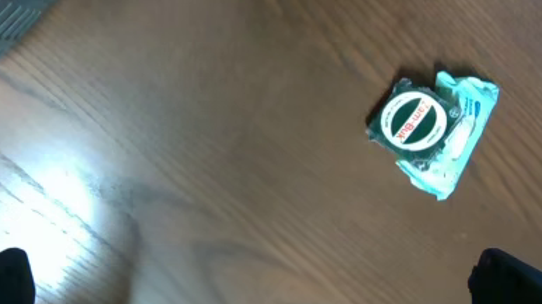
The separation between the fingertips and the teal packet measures 356 millimetres.
